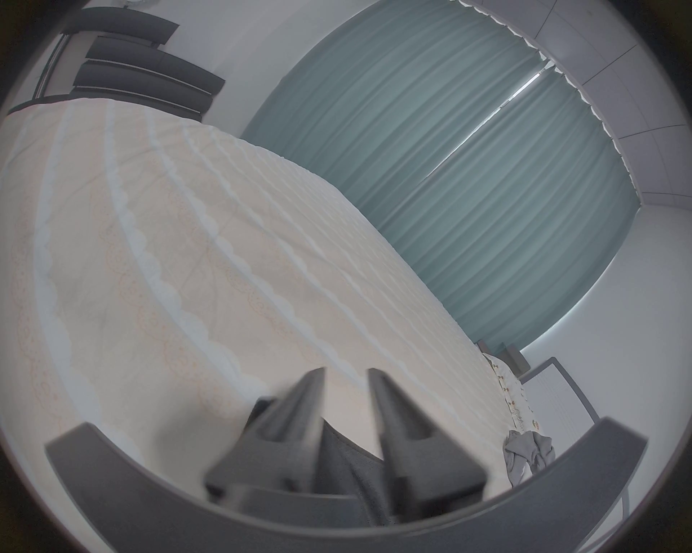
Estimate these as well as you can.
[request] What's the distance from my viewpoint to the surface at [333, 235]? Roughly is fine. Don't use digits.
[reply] Forty-one centimetres.
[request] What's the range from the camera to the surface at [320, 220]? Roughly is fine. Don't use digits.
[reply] Forty-one centimetres.
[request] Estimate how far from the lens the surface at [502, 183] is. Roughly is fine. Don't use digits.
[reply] Ninety-nine centimetres.
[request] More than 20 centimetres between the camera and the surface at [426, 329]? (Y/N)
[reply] Y.
